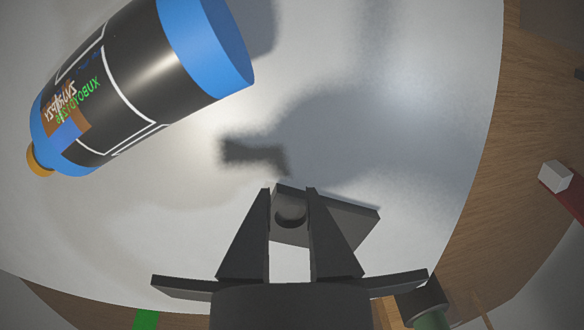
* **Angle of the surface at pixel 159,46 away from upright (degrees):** 87
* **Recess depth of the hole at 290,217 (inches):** 0.3
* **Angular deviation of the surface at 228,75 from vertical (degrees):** 47
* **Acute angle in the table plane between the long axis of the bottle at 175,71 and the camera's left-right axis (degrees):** 21
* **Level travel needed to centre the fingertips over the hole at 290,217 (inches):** 1.6
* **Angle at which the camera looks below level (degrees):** 58
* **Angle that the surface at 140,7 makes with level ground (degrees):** 38
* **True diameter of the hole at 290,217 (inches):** 1.0
